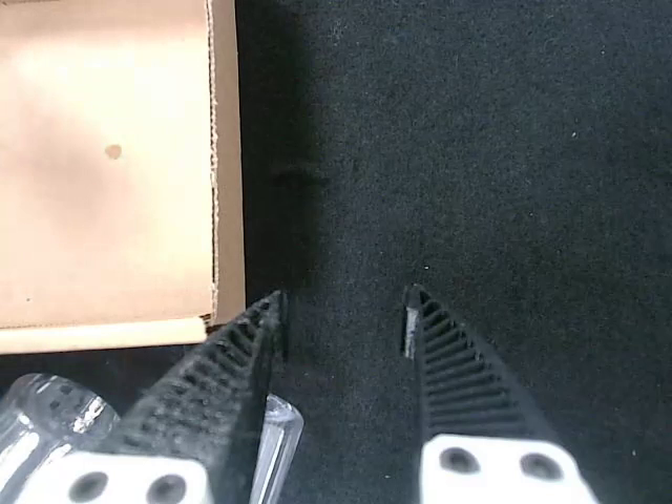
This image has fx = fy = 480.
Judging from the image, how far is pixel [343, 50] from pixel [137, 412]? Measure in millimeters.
approx. 155 millimeters
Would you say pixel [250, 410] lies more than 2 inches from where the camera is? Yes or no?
yes
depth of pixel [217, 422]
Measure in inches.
approx. 3.5 inches
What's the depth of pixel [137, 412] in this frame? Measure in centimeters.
approx. 9.0 centimeters
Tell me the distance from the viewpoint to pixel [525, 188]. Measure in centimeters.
approx. 18.0 centimeters
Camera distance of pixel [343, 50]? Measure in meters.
approx. 0.191 meters
